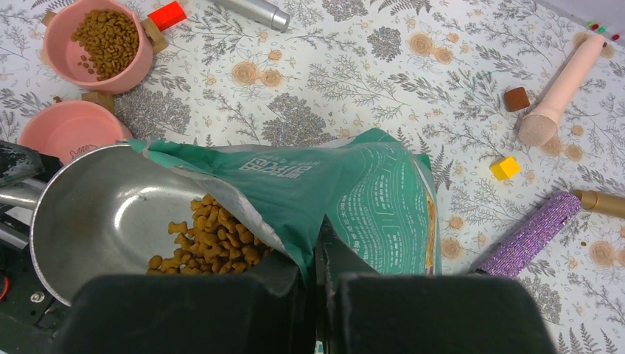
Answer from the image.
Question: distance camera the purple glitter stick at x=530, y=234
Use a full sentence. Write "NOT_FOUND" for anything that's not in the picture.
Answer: The camera is separated from the purple glitter stick at x=530, y=234 by 44.1 cm.

